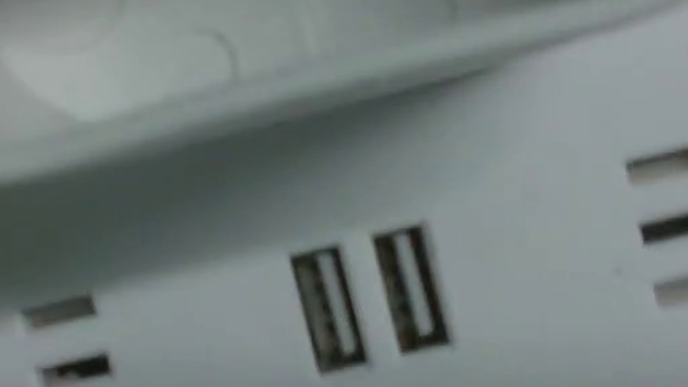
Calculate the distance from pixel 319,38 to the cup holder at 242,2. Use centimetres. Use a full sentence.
In the real scene, pixel 319,38 and the cup holder at 242,2 are separated by 0.9 centimetres, point to point.
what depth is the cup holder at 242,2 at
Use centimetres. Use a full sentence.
The depth of the cup holder at 242,2 is 12.2 centimetres.
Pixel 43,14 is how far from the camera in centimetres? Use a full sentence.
Seen from the camera, pixel 43,14 lies at a depth of 12.0 centimetres.
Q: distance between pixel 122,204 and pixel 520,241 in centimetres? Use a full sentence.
A straight line from pixel 122,204 to pixel 520,241 would be 4.0 centimetres long.
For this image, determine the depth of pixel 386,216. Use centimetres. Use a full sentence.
Pixel 386,216 lies at roughly 12.0 centimetres from the camera.
